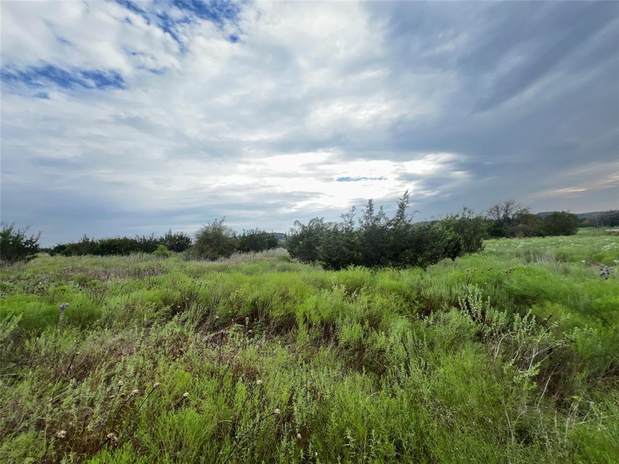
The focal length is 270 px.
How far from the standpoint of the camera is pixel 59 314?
12.1ft

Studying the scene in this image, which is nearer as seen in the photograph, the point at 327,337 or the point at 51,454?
the point at 51,454

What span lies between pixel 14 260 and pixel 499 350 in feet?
56.8

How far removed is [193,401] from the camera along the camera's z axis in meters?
2.08

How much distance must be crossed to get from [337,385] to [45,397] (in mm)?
2260

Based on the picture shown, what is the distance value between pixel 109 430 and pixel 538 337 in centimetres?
377

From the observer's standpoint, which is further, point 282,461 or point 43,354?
point 43,354

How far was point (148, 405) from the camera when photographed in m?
2.04

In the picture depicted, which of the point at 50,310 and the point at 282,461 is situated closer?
the point at 282,461

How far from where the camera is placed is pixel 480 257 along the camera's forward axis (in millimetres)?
11641

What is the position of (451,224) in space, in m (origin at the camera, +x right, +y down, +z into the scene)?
(8.13, -0.43, 15.38)

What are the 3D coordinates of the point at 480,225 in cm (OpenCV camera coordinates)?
(1014, -38, 1586)

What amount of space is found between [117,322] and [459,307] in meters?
5.50

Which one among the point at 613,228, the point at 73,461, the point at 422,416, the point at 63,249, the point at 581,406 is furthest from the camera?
the point at 613,228

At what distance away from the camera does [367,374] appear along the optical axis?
2908 millimetres

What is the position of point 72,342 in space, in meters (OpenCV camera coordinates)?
(-2.51, 1.17, 2.83)

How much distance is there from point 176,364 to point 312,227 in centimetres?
1330

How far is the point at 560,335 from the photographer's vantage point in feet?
10.8

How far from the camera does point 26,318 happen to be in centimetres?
339

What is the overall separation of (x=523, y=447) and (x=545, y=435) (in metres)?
0.24

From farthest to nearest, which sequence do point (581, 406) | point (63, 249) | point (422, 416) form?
point (63, 249)
point (581, 406)
point (422, 416)

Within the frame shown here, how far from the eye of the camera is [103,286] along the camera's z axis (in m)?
5.86

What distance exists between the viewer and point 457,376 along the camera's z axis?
90.4 inches
